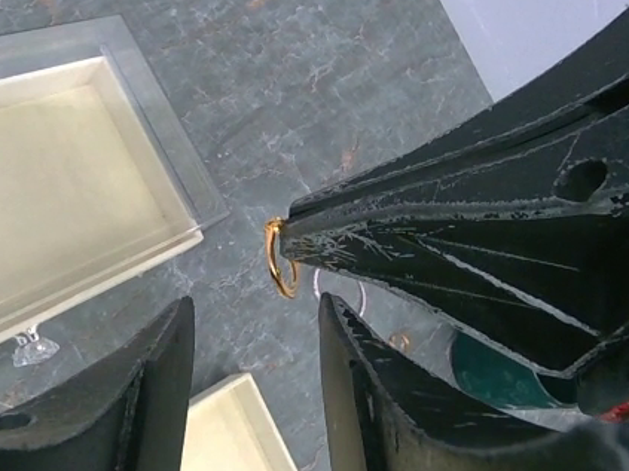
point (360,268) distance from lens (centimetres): 15
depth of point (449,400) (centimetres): 9
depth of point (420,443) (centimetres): 6
